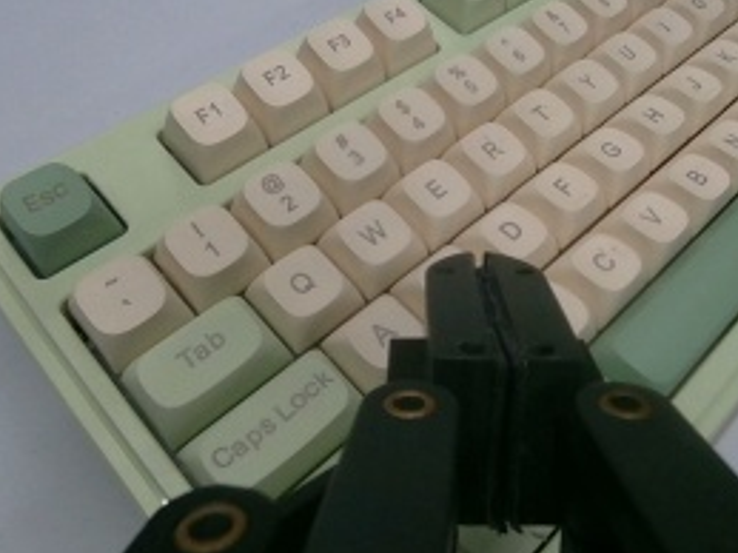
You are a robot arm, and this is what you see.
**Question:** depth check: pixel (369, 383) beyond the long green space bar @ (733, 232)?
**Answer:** no

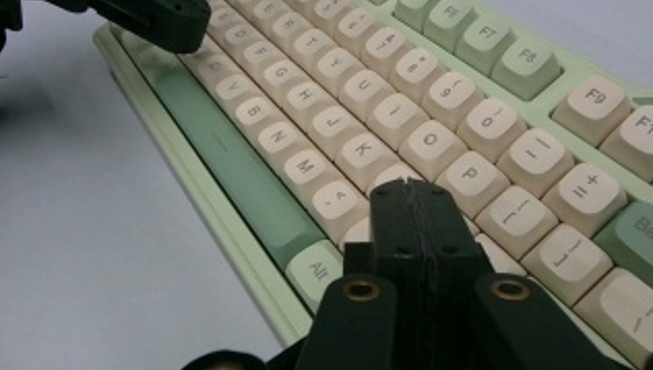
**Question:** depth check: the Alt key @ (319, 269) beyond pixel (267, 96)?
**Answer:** no

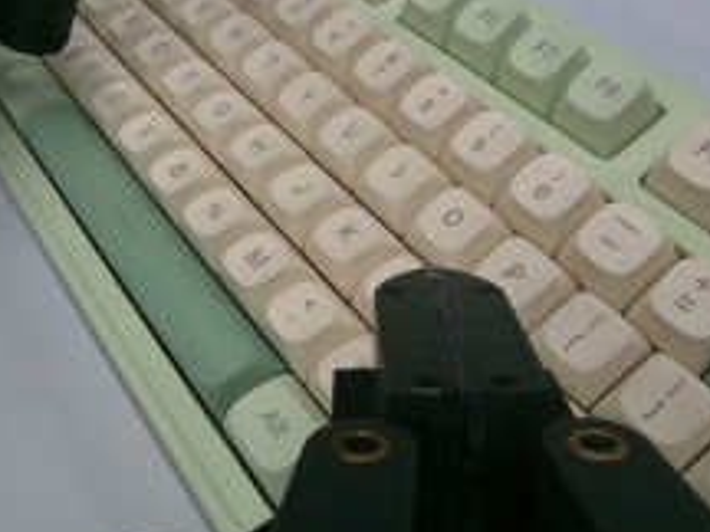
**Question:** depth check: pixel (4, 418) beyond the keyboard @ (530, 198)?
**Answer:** yes

